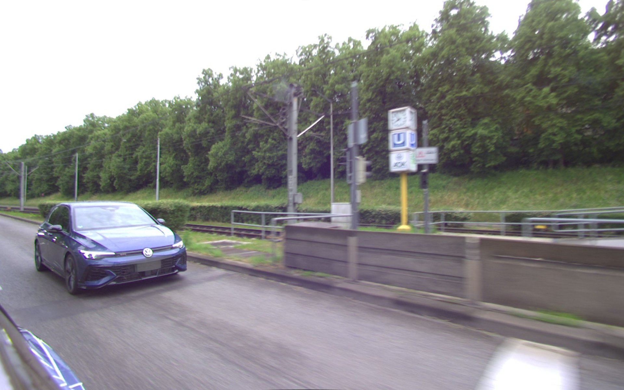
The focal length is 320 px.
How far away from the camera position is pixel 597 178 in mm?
22719

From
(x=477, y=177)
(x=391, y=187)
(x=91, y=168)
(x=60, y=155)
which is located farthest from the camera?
(x=60, y=155)

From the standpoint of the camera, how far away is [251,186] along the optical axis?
42.3 m

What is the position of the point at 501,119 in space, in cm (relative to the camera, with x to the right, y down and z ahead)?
(1629, -602, 2715)

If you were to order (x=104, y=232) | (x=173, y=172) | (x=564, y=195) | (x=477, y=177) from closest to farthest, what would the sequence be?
(x=104, y=232), (x=564, y=195), (x=477, y=177), (x=173, y=172)

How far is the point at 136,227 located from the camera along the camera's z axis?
6525mm

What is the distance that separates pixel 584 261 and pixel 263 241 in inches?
290

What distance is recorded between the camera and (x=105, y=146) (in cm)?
6409

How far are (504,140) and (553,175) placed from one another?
4331mm

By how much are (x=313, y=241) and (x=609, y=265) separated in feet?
24.7

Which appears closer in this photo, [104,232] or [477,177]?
[104,232]

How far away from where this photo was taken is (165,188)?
5303cm

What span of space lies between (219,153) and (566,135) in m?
35.0

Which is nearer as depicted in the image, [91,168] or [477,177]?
[477,177]

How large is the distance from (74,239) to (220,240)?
4507 mm

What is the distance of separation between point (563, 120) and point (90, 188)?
251 feet

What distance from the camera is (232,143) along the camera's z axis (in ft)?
145

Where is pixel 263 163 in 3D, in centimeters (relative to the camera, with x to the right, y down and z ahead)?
(-527, -348, 3881)

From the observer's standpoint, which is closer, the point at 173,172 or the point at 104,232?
the point at 104,232

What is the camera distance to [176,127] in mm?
50857

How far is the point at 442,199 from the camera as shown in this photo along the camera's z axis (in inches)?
1041

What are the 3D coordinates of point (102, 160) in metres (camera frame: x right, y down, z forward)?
(-40.84, -6.48, 64.64)

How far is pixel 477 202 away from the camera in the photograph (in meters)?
24.3
